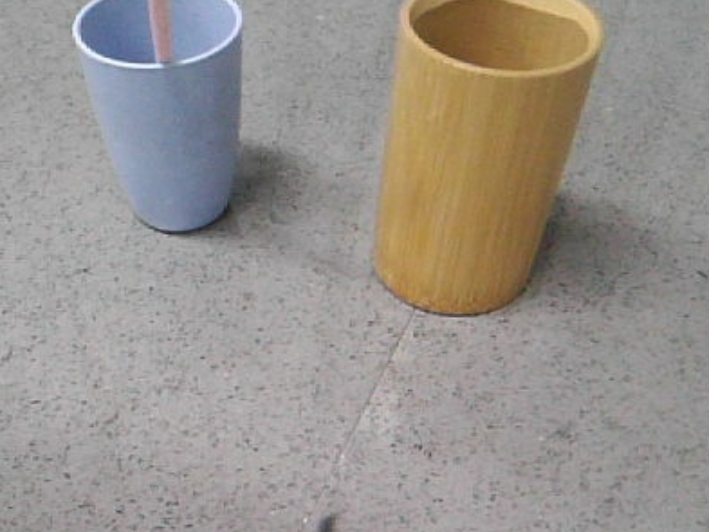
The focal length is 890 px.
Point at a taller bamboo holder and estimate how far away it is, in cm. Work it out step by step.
Position in the image: (498, 51)
Edges: (389, 134), (566, 155)
Span in pixels = √((566 - 389)² + (155 - 134)²) = 178 px
Physical span ≈ 7.6 cm
Distance = focal length × physical span / span in pixels = 890 × 7.6 / 178 = 38.0 cm
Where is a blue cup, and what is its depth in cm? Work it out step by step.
Position in the image: (170, 118)
Edges: (94, 107), (239, 107)
Span in pixels = 239 - 94 = 145 px
Physical span ≈ 6.9 cm
Distance = focal length × physical span / span in pixels = 890 × 6.9 / 145 = 42.4 cm
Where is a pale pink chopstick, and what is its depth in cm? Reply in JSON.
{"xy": [161, 6], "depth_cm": 38.6}
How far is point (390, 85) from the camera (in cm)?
57.2
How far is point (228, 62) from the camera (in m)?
0.409
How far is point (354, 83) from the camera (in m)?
0.574
